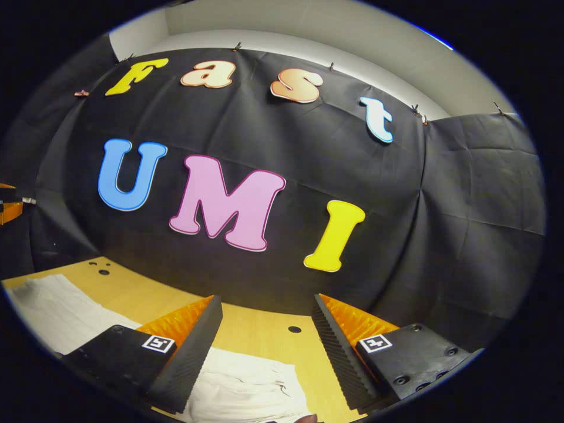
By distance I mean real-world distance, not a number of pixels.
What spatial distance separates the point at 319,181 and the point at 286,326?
63.7 centimetres

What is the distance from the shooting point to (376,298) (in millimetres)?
739

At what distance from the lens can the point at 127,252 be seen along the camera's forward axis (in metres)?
0.555

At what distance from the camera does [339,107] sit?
2.237ft

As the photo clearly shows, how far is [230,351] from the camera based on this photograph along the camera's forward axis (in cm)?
38.1

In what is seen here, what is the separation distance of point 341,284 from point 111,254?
1017 millimetres

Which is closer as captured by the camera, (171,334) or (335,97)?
(171,334)

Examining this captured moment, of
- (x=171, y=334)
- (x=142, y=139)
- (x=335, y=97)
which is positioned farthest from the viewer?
(x=335, y=97)

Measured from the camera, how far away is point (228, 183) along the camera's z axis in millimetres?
577

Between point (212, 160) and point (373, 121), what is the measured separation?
74.9 cm

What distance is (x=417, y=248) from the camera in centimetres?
69.1

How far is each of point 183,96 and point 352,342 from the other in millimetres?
847

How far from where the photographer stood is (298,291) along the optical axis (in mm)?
683

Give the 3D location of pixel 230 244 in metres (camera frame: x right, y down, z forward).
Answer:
(-0.172, 0.127, 0.606)

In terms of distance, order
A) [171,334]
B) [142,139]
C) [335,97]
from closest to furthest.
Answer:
[171,334]
[142,139]
[335,97]

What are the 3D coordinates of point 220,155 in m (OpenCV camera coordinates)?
(-0.200, -0.209, 0.569)

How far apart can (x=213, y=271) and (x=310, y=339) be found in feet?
1.537

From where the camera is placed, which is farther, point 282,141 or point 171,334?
point 282,141

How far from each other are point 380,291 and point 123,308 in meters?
1.057

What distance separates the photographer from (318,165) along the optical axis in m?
0.641

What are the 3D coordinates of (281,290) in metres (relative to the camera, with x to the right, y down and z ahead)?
(0.001, 0.346, 0.671)

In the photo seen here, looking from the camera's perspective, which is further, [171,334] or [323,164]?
[323,164]

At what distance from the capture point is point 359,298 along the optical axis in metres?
0.731
